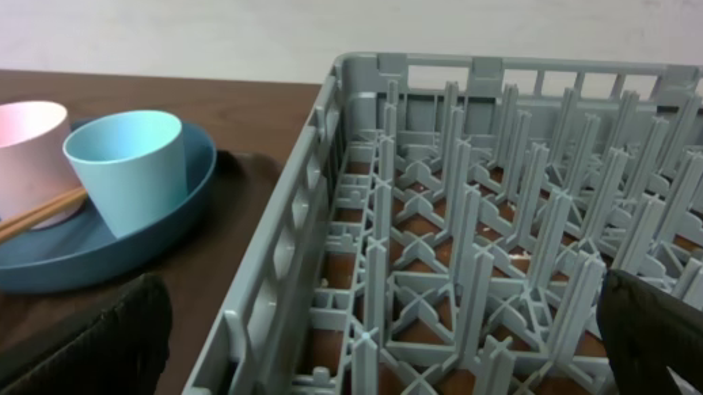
1. If the hand sits mid-frame, which side of it, left or right, has less room to spare because of the pegged grey rack at pixel (467, 236)?
a. right
b. left
a
2. Would the pegged grey rack at pixel (467, 236) have to move leftward in the picture to reach its centre?
a. yes
b. no
a
